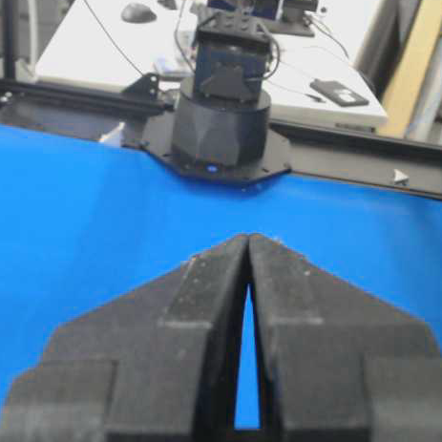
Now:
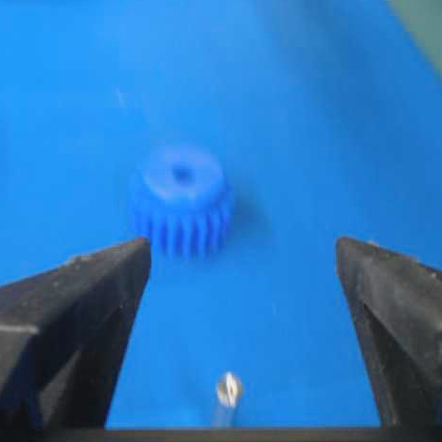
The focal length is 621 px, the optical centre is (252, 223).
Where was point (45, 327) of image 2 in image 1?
on the gripper
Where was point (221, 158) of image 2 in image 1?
hidden
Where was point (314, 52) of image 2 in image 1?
[438, 290]
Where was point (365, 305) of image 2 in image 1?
on the gripper
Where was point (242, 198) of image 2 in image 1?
hidden
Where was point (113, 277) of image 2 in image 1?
on the gripper
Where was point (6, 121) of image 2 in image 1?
hidden
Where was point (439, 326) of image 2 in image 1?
on the gripper
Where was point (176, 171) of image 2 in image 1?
hidden
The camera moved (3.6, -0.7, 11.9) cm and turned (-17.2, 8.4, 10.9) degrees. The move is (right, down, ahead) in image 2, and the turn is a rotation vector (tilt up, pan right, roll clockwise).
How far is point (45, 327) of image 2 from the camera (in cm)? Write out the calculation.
In image 1: it moves with the camera, so can't triangulate
Depth ≈ 9.8 cm
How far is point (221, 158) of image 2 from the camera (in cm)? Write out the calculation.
In image 1: hidden, so can't triangulate
Depth ≈ 44.8 cm
